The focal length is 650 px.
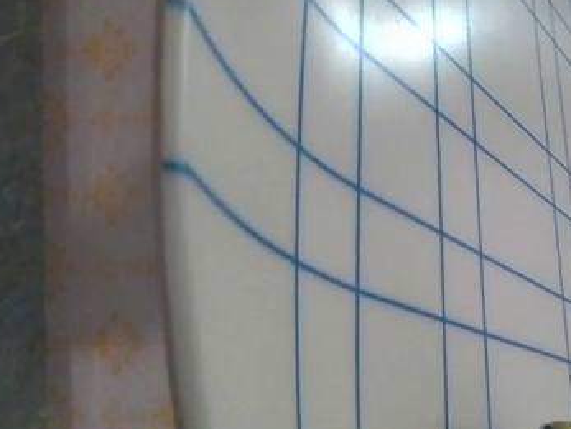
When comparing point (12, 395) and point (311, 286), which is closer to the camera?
point (311, 286)

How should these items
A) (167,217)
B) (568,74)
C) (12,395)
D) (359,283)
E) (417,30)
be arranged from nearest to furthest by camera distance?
(167,217), (359,283), (417,30), (568,74), (12,395)

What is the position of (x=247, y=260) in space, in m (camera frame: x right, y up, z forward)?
(-0.004, -0.005, 0.068)

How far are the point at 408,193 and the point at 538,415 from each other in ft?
0.164

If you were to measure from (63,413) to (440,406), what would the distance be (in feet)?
2.062

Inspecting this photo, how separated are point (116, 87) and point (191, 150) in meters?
0.619

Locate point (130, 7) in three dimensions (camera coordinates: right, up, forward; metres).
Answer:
(-0.149, 0.202, 0.651)

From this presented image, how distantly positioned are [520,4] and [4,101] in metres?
0.474

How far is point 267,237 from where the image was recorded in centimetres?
7.1

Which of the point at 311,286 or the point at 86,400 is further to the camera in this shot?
the point at 86,400

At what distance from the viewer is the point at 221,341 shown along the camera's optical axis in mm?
63

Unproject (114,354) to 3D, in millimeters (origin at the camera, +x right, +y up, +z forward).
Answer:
(-163, -135, 646)

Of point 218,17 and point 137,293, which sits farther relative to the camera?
point 137,293

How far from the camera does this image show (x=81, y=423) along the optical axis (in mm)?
648

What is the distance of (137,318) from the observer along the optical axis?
64.3 cm

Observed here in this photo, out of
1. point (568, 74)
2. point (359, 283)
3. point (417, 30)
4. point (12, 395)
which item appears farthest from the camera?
point (12, 395)

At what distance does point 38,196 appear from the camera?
0.583 m

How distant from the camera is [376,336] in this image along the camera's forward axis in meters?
0.084

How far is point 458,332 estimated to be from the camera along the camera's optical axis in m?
0.099

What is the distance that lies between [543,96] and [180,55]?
111 mm

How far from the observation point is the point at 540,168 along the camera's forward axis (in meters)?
0.138

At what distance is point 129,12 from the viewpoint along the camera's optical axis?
651mm

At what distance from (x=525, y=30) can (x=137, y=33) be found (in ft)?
1.816
